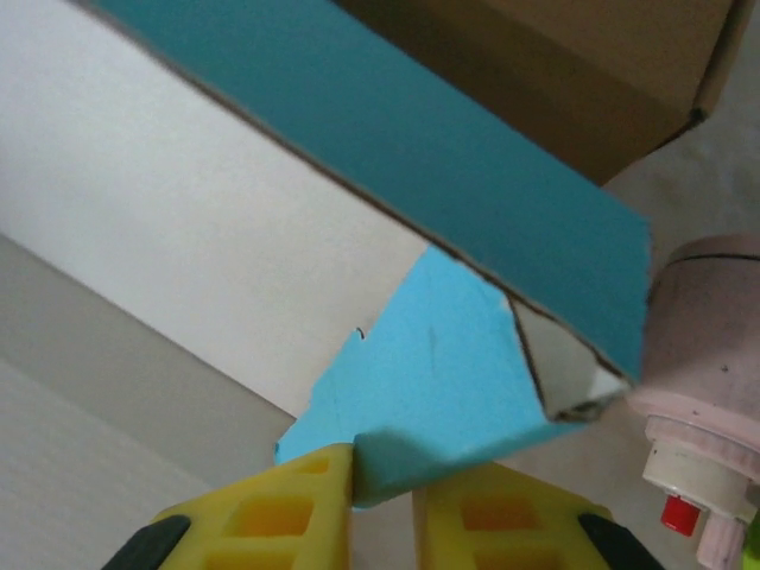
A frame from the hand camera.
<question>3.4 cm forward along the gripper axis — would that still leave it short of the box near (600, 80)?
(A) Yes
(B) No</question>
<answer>A</answer>
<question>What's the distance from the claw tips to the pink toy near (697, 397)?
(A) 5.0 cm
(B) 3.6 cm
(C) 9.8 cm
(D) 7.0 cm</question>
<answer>C</answer>
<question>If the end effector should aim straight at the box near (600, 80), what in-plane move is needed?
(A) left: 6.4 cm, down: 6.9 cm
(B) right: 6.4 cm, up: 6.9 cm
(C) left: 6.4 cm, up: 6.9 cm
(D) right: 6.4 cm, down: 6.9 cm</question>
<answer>B</answer>
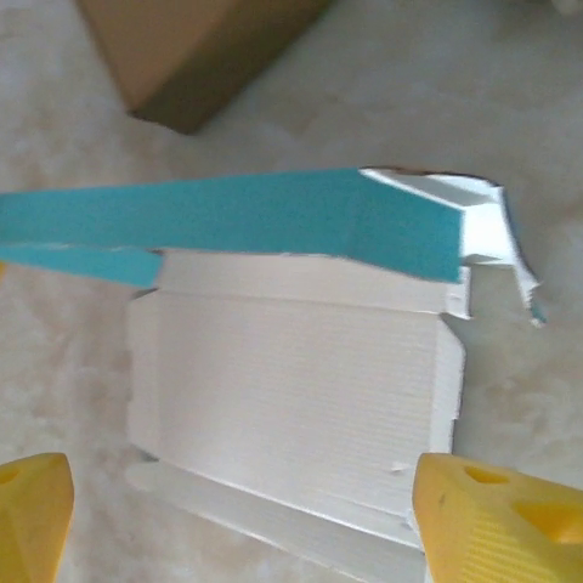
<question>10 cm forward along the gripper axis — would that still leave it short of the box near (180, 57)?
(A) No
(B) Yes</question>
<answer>B</answer>
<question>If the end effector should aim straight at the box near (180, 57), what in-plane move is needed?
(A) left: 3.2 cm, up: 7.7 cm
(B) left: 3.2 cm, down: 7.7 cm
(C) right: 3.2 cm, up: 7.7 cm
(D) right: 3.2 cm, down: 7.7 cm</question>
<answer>A</answer>
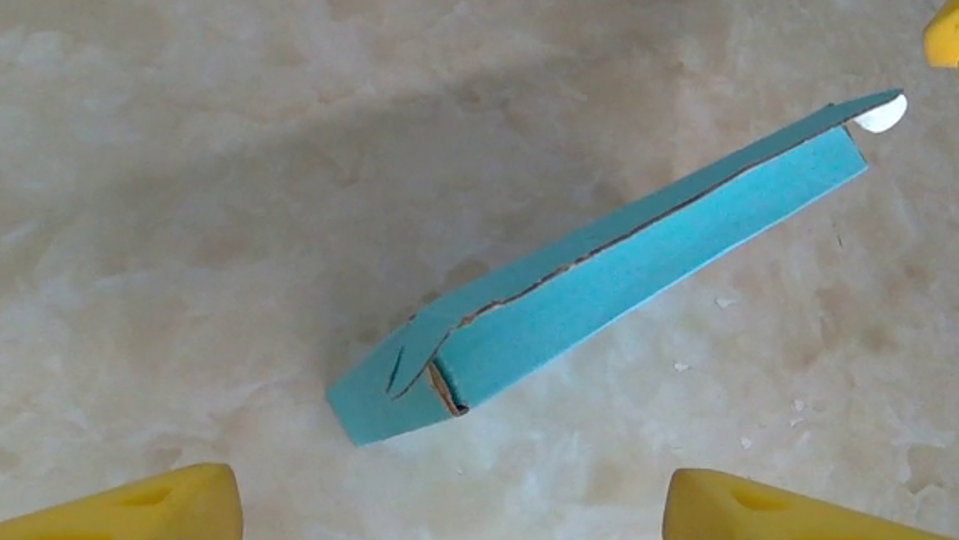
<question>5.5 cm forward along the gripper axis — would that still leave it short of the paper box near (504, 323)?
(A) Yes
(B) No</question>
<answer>A</answer>
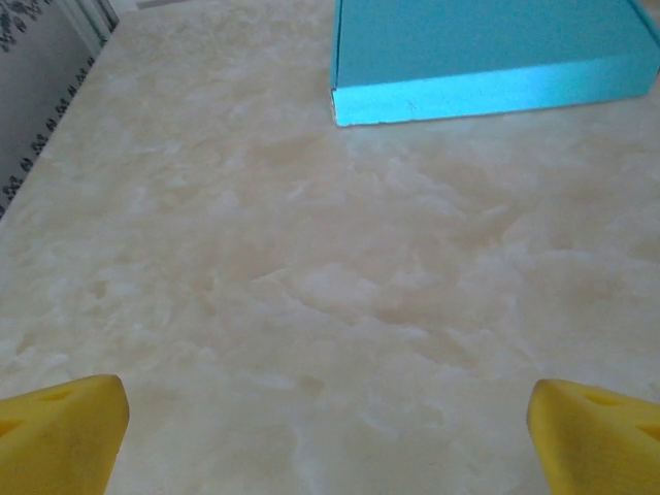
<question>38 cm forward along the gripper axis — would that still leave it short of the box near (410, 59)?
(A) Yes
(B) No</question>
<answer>B</answer>
